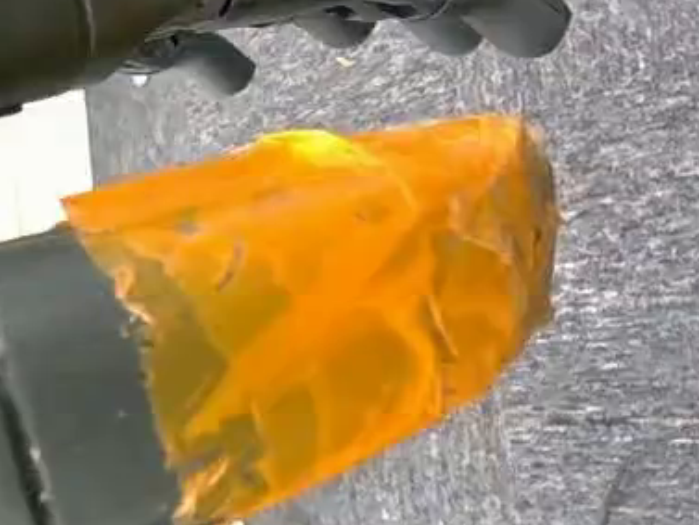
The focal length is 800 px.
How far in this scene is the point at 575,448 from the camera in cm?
61.4

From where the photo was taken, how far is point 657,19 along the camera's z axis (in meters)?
0.54

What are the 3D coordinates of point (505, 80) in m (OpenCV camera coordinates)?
(0.124, -0.145, 0.630)

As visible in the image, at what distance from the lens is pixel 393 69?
2.357 ft

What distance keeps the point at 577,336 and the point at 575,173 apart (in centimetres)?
12.3

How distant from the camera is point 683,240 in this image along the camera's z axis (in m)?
0.54

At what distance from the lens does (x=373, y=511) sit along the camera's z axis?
78.5cm

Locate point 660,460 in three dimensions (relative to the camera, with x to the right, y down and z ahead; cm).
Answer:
(22.0, 14.0, 56.2)

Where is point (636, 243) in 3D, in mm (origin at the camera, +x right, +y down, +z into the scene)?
(203, -13, 561)

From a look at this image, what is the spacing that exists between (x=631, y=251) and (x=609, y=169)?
6.1cm

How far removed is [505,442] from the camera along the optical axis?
662mm

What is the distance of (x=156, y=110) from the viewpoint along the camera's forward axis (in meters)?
1.02

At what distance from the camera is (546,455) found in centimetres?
63.4

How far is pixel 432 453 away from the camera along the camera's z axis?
28.45 inches
